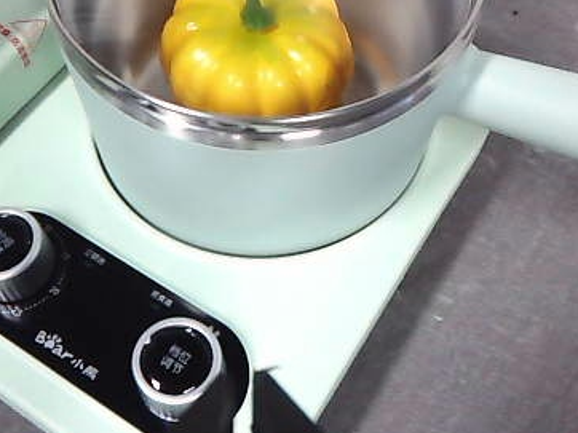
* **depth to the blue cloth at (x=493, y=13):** can't see any blue cloth
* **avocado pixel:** no avocado in view
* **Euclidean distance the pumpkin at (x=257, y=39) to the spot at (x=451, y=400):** 7.1 inches
